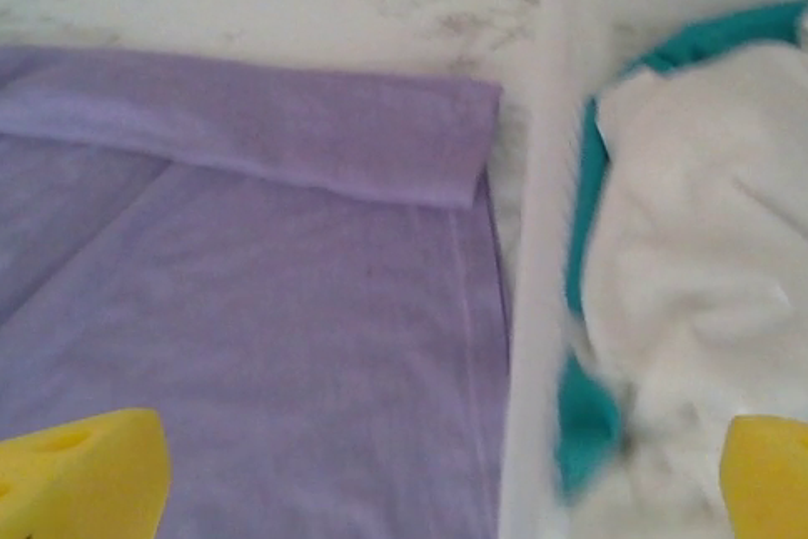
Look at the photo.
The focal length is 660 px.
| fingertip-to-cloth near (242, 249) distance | 291 millimetres |
